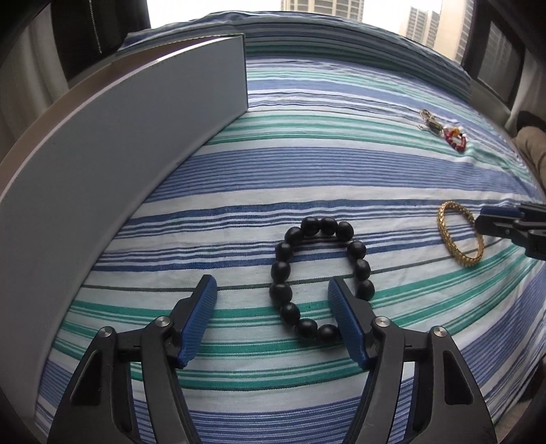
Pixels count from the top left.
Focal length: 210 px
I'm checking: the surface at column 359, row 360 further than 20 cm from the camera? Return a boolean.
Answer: False
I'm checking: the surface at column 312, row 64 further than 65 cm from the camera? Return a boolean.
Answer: False
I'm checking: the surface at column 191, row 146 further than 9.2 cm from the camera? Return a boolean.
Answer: True
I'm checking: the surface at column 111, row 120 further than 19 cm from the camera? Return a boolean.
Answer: False
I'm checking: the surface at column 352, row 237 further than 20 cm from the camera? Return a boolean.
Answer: False
